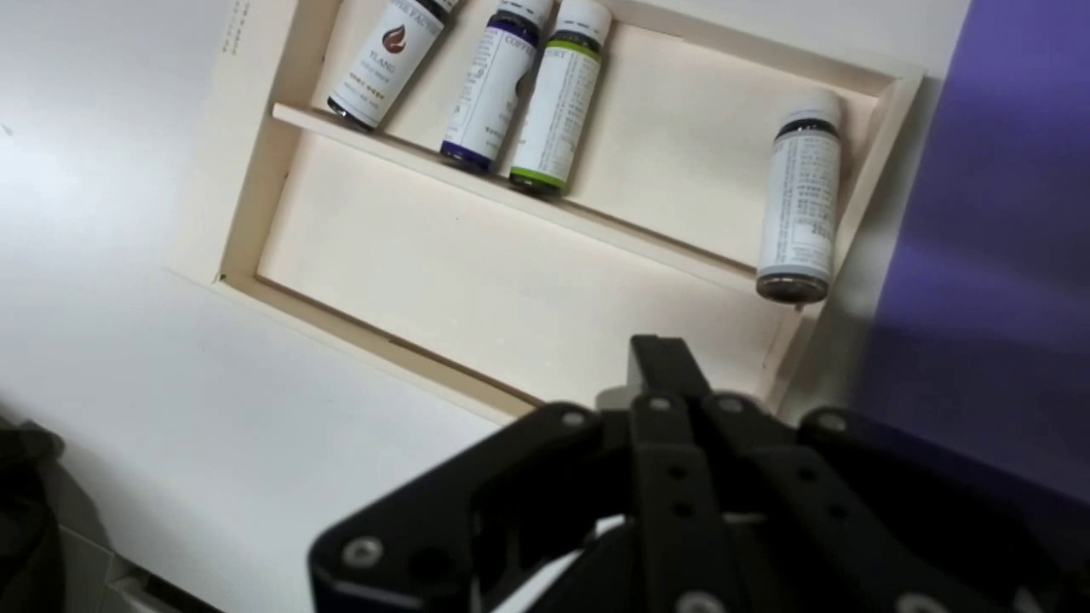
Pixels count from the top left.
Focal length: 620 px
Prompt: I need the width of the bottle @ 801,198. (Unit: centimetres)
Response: 2.3 cm wide.

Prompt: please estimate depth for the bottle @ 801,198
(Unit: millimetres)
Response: The camera is 213 mm from the bottle @ 801,198.

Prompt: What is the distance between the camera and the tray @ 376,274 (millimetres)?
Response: Estimated at 296 mm.

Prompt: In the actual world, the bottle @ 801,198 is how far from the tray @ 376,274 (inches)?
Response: Best guess: 7.4 in.

